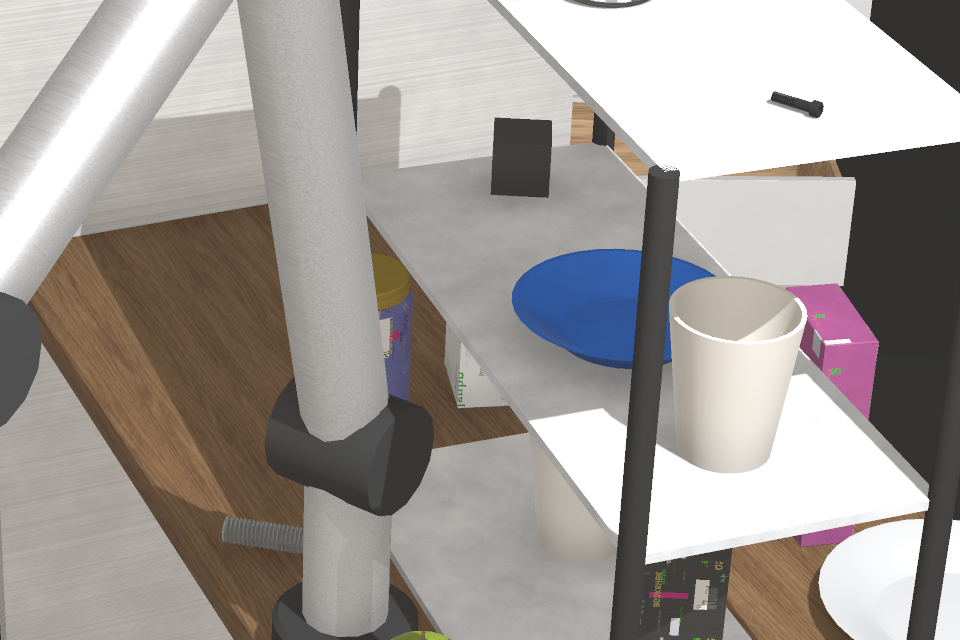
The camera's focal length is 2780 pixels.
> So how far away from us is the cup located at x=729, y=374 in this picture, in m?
1.63 meters
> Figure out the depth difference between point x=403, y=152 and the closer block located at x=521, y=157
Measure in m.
0.58 meters
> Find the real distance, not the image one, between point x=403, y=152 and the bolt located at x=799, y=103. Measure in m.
1.03 meters
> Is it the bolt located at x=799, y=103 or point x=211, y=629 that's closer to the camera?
the bolt located at x=799, y=103
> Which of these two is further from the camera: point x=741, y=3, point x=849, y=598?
point x=849, y=598
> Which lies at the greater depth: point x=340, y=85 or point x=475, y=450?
point x=475, y=450
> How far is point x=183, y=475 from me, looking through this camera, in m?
2.11 meters
